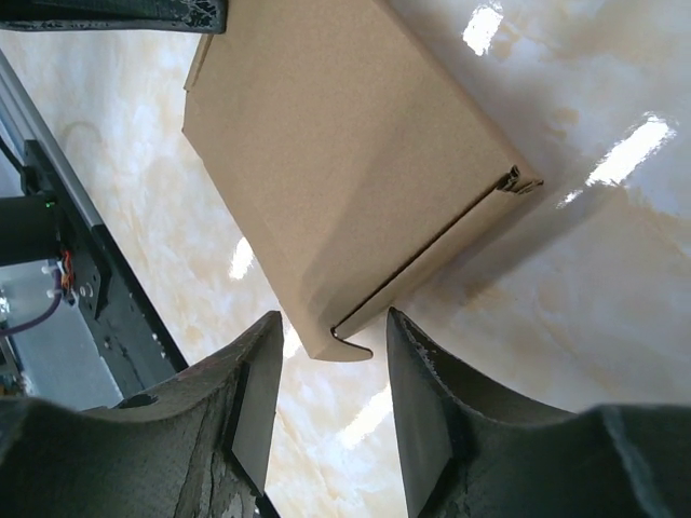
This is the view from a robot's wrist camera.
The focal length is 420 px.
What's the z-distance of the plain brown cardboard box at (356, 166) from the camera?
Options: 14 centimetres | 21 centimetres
14 centimetres
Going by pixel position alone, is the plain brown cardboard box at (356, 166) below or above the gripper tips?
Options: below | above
above
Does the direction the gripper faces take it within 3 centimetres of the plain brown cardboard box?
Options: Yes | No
No
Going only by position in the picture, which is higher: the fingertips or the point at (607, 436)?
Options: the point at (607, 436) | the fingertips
the fingertips
